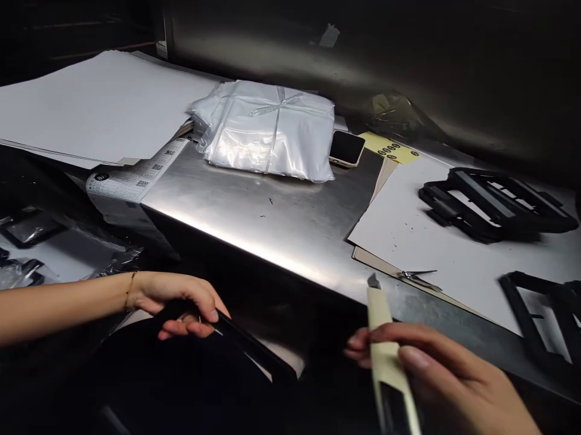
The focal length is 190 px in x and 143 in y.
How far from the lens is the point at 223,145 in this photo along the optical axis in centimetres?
30.3

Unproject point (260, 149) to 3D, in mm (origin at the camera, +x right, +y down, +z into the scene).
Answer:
(-50, -152, 324)

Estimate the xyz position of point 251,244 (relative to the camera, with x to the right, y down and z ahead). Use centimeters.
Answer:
(-4.9, 4.6, 24.2)

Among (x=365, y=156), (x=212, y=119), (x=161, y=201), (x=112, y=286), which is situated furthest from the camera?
(x=365, y=156)

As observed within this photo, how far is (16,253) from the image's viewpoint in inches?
11.83

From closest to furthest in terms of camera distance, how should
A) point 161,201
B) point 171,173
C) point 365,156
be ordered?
point 161,201 → point 171,173 → point 365,156

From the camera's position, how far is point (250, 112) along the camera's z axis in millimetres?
330

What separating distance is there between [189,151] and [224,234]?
22.0 centimetres

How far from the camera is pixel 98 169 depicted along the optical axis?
19.8 cm

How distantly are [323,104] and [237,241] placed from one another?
1.309 ft

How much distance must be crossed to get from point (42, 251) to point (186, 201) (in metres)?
0.598

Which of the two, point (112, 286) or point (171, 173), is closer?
point (112, 286)

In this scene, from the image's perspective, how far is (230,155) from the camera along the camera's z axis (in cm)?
30.6

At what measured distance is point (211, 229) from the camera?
0.757 ft

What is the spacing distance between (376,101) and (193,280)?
638 millimetres

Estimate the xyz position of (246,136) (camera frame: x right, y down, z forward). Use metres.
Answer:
(-0.073, -0.184, 0.320)

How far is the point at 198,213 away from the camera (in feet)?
0.779

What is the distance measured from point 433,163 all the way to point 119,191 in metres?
0.623

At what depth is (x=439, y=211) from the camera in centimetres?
40.5

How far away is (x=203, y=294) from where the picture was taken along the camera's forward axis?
0.162 metres

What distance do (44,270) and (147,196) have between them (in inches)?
21.18
